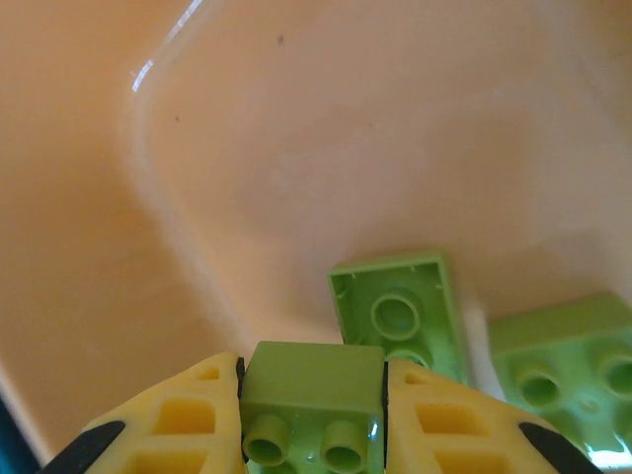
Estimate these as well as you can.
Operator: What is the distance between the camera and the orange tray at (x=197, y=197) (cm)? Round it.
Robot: 14 centimetres.
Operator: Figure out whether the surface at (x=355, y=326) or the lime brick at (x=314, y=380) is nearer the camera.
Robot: The lime brick at (x=314, y=380).
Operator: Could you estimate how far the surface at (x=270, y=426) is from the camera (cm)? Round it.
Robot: 7 centimetres.
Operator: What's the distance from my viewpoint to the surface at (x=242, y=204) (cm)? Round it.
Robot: 13 centimetres.
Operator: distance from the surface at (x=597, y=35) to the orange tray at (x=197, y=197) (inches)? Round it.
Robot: 5 inches.
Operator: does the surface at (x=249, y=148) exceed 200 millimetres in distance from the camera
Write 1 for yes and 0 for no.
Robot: 0
